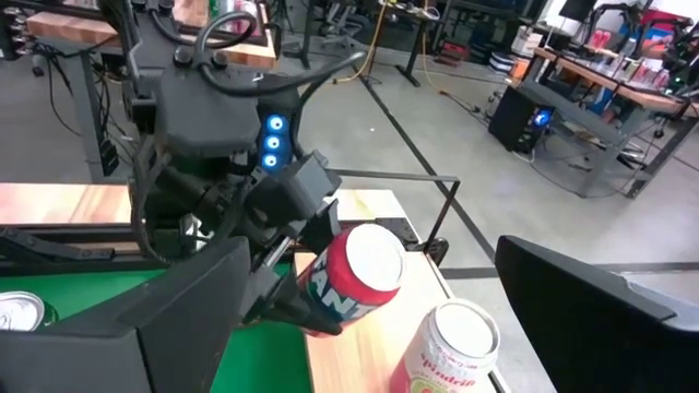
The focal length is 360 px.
### What depth does the camera see pixel (618, 176) at?
2.86m.

### how far is it pixel (442, 38) to the pale can located at (453, 348)
5.26m.

### How far back from the lens is the red Fanta strawberry can located at (352, 276)?
0.25m.

### Find the distance between the pale can located at (453, 348) and the camera.
0.27m.

